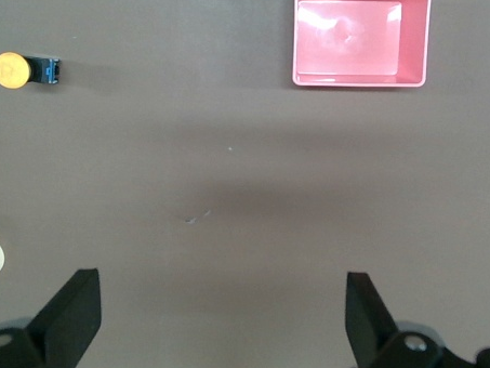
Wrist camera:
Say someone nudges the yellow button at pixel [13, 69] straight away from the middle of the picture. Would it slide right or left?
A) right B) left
B)

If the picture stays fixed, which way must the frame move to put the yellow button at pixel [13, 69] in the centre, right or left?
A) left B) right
A)

